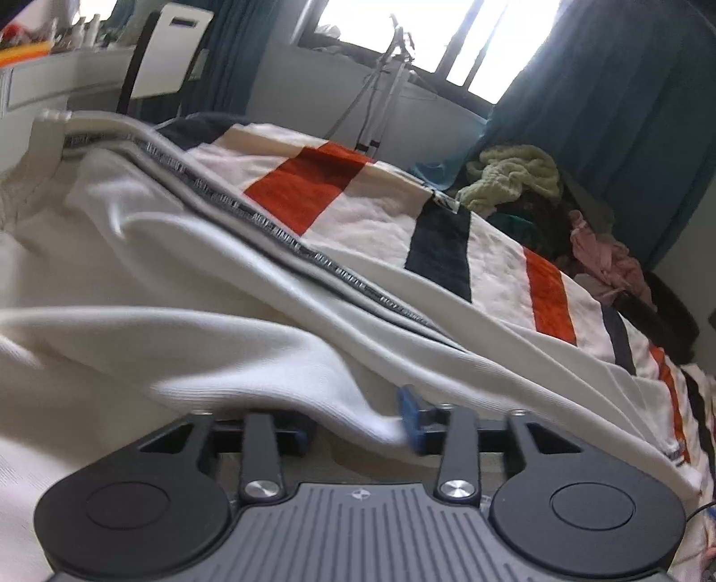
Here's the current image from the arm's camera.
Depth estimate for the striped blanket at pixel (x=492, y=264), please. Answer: 49.3 cm
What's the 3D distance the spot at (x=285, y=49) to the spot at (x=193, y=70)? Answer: 47.0 cm
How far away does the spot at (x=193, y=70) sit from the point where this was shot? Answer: 113.3 cm
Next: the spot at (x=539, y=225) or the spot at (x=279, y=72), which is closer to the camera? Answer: The spot at (x=539, y=225)
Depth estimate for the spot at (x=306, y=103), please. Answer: 142.0 cm
